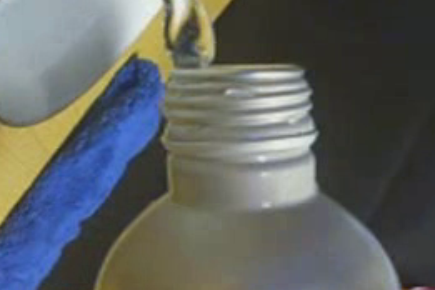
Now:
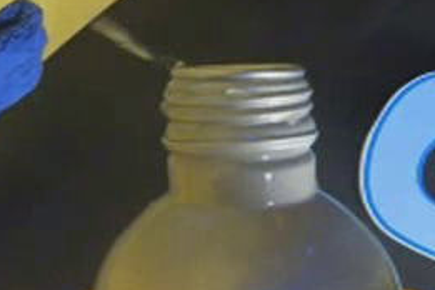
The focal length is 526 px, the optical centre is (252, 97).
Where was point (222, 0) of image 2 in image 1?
[308, 15]
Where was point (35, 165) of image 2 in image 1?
hidden
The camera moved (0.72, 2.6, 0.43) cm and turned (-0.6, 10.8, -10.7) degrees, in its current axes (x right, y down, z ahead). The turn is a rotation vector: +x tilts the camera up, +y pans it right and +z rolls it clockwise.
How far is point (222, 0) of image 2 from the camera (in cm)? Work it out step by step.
Match in image 1: (308, 15)
Lens distortion: too large to triangulate
Depth by eye ≈ 60.3 cm
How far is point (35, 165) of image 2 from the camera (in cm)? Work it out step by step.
Match in image 1: hidden, so can't triangulate
Depth by eye ≈ 49.6 cm
